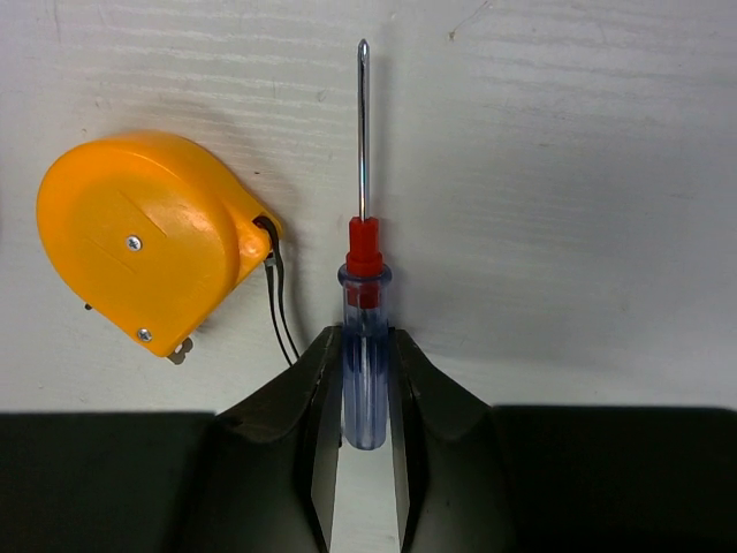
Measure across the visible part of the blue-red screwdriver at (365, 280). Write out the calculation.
True span ≈ 12.5 cm
Opposite edges: (365, 40), (365, 448)
Span in pixels = 448 − 40 = 408 px
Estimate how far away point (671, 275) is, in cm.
12.9
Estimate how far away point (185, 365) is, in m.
0.162
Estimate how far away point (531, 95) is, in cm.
11.2
